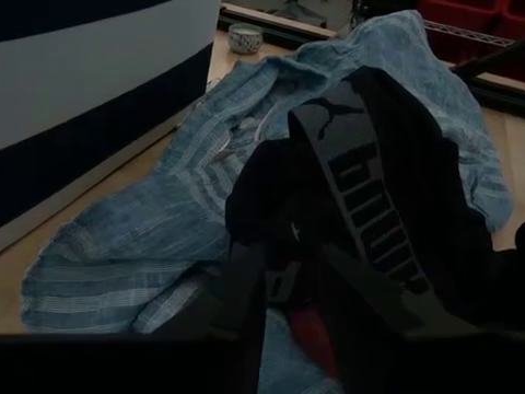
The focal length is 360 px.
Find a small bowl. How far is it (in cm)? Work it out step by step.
Position in the image: (245, 38)
Opposite edges: (229, 38), (263, 38)
Apparent span = 263 − 229 = 34 px
Physical span ≈ 5.8 cm
Distance = focal length × physical span / apparent span = 360 × 5.8 / 34 = 61.4 cm
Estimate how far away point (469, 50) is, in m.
1.729
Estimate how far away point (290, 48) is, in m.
0.658
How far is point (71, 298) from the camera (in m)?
0.180
